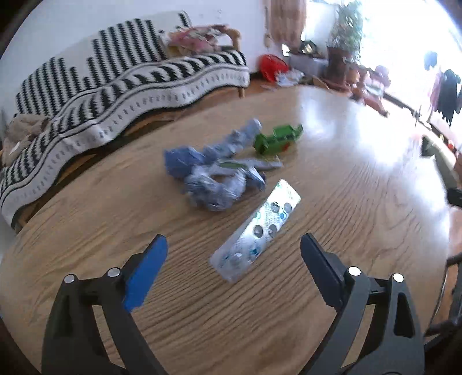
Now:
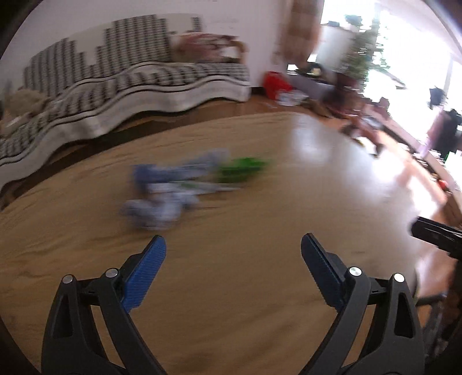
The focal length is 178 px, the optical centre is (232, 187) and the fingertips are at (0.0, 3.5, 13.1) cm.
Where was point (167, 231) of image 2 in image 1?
[224, 211]
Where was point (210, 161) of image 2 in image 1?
[244, 135]
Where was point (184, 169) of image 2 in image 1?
[223, 146]
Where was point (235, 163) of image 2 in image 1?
[273, 132]
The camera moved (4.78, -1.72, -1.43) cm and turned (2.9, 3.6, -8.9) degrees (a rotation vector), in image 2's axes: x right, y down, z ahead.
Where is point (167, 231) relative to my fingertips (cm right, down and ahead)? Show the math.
Same point in image 1: (224, 211)
Lens distortion: too large to triangulate
Depth by eye ≈ 19.7 cm
Right of the camera ≈ -7.6 cm
Down from the camera ≈ 5.3 cm
From the fingertips = (right, down, depth) - fingertips = (-7.6, 5.3, 19.7) - (0.0, 3.5, 13.1) = (-7.6, 1.8, 6.6) cm
Between the fingers? no
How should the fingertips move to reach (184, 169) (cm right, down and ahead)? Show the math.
Same point in image 1: (223, 146)
Lens distortion: small
Corrected for the turn = (223, 146) rotated by (-2.9, -3.6, 8.9) degrees = (218, 153)
Parallax in x = 218 - 184 = 34 px
Pixels from centre = 218 - 232 = -14 px
Depth = (focal length · move right - pixels from centre · move ahead) / parallax = (178 · 4.78 - (-14) · (-1.43)) / 34 = (850.84 - 20.02) / 34 = 830.82 / 34 = 24.4 cm
Right of the camera = (x - centre x) · depth / focal length = (184 - 232) · 24.4 / 178 = -6.6 cm
Down from the camera = (y - centre y) · depth / focal length = (169 - 187) · 24.4 / 178 = -2.5 cm
From the fingertips = (right, down, depth) - fingertips = (-6.6, -2.5, 24.4) - (0.0, 3.5, 13.1) = (-6.6, -6.0, 11.3) cm
Between the fingers? no
